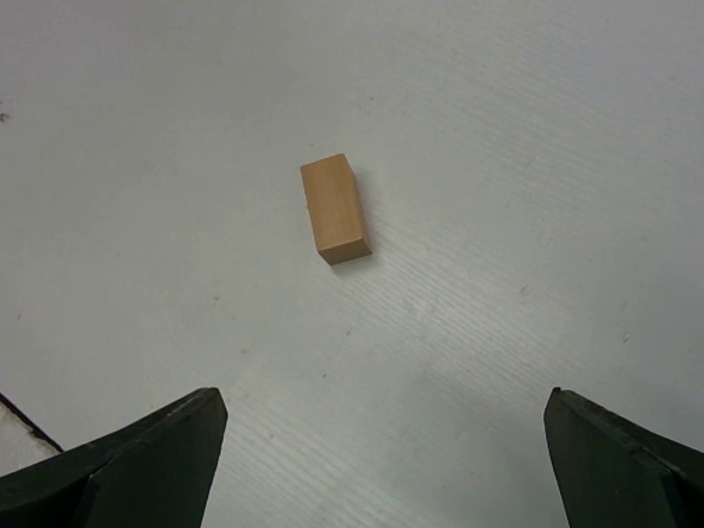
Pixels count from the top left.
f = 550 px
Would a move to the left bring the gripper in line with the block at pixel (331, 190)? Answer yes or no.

Yes.

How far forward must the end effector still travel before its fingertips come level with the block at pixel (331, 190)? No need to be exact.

For the fingertips to be even with the block at pixel (331, 190), the arm must advance 16 centimetres.

